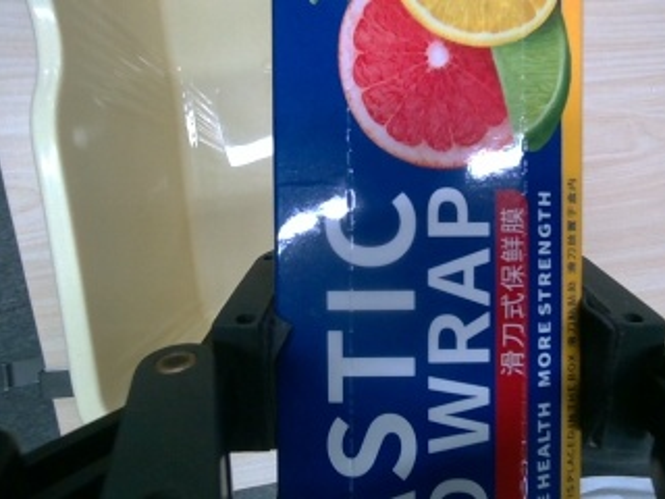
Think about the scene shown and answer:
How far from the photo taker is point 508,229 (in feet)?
0.250

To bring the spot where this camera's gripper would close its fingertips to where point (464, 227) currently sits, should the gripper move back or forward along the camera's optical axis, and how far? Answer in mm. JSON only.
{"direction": "back", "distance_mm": 35}

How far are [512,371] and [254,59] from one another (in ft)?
1.020

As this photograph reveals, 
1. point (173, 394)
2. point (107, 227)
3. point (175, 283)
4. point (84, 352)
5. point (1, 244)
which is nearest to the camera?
point (173, 394)

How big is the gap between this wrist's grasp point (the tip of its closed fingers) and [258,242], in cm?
24.2

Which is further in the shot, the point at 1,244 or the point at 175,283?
the point at 1,244

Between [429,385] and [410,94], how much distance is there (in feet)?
0.166

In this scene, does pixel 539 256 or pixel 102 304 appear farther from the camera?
pixel 102 304

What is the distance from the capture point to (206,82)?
1.080ft

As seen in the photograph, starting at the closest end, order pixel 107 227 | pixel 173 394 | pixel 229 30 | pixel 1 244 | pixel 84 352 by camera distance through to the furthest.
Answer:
pixel 173 394 < pixel 84 352 < pixel 107 227 < pixel 229 30 < pixel 1 244

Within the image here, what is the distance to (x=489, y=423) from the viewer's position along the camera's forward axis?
0.077 m

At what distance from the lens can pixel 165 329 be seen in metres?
0.274

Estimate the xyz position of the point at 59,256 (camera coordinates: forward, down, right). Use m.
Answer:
(0.191, 0.003, -0.109)

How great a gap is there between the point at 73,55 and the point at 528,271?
218 millimetres

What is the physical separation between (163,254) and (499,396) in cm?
24.8

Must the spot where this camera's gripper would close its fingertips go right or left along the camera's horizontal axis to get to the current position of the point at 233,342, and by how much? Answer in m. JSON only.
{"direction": "left", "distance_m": 0.035}

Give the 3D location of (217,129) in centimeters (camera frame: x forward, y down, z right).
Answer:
(33.3, -8.6, -8.2)

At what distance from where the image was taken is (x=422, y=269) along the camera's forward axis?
0.254ft

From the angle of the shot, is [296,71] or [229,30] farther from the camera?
[229,30]

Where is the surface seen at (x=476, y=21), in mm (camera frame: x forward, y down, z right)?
(76, -39, 25)

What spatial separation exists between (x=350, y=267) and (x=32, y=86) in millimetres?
346

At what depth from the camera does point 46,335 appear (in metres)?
0.348

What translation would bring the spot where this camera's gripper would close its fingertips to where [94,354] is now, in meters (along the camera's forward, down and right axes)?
(0.086, 0.037, -0.119)

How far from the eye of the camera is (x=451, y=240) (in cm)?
7.7

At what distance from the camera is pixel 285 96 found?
7.8 cm

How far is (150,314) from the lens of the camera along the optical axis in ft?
0.846
